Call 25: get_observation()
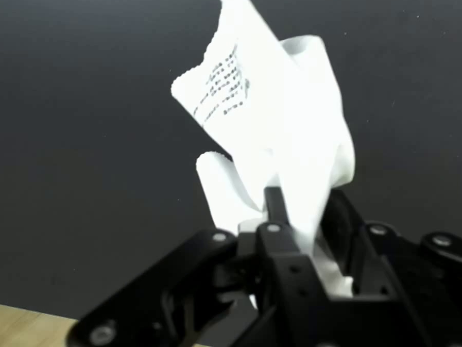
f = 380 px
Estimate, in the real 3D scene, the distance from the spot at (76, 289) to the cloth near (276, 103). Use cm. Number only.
45.5
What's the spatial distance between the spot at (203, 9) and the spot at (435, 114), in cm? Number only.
25.6
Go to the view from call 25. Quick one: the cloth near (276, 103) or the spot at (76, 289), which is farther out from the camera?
spot at (76, 289)
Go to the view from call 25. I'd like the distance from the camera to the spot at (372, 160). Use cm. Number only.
39.4
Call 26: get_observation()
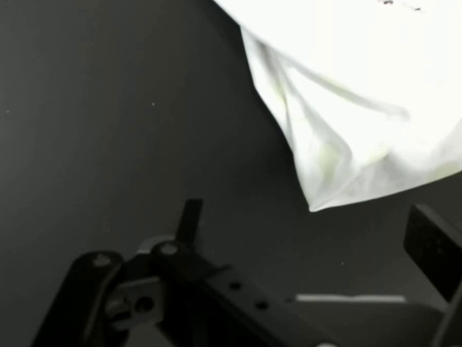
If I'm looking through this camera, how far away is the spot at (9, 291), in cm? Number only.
21.6
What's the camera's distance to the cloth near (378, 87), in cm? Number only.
17.2
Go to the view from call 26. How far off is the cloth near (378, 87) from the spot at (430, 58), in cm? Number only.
3.2
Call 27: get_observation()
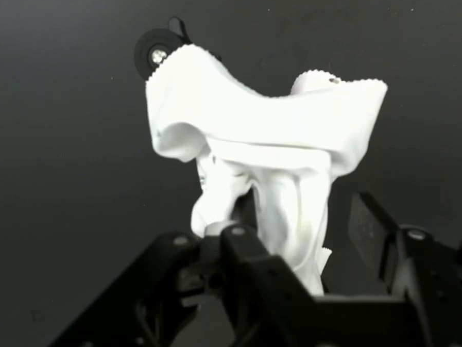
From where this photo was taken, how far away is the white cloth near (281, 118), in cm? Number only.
14.5
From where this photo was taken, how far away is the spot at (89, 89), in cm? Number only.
42.5
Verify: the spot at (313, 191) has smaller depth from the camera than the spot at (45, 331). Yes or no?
Yes
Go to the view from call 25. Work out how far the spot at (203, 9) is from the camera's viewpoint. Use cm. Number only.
38.7
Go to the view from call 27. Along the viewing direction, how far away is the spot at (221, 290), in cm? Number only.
12.1
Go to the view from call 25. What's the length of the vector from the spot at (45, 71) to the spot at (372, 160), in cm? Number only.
38.1
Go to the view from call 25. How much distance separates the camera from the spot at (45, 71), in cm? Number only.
43.9
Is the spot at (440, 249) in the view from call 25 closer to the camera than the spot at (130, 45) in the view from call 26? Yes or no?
Yes
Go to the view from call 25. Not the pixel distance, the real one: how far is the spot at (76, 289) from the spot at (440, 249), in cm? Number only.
50.1
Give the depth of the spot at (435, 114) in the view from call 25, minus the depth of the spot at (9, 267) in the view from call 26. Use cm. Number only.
16.0
